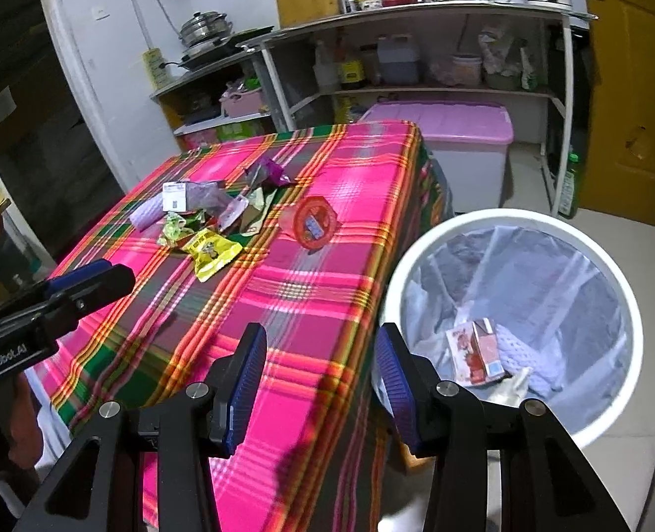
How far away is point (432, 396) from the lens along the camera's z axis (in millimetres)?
75

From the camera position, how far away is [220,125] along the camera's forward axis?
1.22 meters

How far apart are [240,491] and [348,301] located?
15.1 centimetres

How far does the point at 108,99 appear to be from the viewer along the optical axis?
3.314 ft

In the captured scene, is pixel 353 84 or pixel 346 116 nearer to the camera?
pixel 353 84

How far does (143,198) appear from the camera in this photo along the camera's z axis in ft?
1.69

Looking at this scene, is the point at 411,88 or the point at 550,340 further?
the point at 411,88

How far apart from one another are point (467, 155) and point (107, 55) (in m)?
1.61

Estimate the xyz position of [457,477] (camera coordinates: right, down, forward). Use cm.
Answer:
(2.7, 4.4, 4.7)

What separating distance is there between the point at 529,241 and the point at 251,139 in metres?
0.52

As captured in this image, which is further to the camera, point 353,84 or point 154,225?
point 353,84

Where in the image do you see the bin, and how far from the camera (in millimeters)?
[510,319], 322 millimeters

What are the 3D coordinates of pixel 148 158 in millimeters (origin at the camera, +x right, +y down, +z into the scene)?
(-921, -548, 1308)

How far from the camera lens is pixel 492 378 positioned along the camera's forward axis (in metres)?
0.28

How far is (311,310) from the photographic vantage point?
22.6 centimetres

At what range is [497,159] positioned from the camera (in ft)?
2.55

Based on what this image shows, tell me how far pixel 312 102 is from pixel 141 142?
0.89 meters

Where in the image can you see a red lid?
(314, 223)

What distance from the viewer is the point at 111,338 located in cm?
25.4
